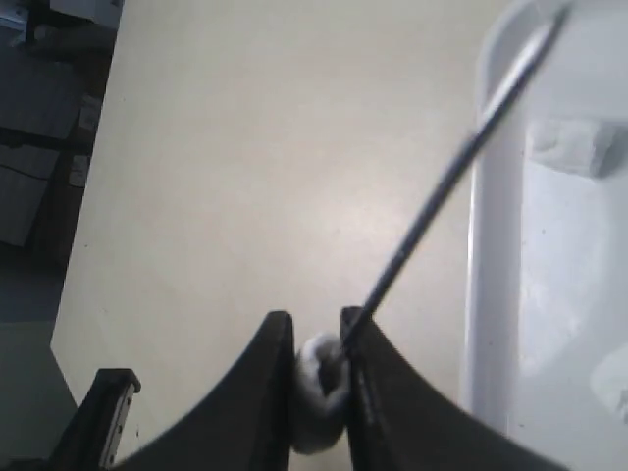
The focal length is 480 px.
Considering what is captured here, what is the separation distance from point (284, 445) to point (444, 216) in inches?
6.41

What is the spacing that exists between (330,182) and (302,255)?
5.1 cm

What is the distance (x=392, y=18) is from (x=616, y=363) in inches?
8.16

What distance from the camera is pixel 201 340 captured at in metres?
0.393

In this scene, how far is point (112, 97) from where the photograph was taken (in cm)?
69.7

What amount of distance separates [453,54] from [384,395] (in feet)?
0.676

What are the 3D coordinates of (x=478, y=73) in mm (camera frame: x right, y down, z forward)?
(75, -64, 220)

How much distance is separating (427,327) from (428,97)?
0.116 meters

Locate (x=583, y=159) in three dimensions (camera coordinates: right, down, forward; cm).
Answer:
(9.8, -2.0, 17.7)

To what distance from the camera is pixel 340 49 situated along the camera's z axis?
1.025 feet

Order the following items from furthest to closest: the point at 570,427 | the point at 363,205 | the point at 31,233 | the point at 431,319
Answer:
the point at 31,233
the point at 363,205
the point at 431,319
the point at 570,427

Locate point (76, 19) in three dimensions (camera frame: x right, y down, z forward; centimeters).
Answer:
(-63.0, -52.2, 130.0)

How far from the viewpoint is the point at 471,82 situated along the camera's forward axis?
0.762ft

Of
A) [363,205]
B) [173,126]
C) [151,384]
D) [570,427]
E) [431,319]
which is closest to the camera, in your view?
[570,427]

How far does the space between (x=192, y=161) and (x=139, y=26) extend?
29.8cm

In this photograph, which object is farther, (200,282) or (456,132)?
(200,282)

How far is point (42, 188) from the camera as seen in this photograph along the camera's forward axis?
138.1cm

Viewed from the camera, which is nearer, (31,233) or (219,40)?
(219,40)

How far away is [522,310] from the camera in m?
0.196

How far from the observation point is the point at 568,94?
0.641ft

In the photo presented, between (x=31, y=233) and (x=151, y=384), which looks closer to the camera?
(x=151, y=384)

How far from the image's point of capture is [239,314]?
356 mm

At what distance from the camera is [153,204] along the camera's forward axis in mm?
517
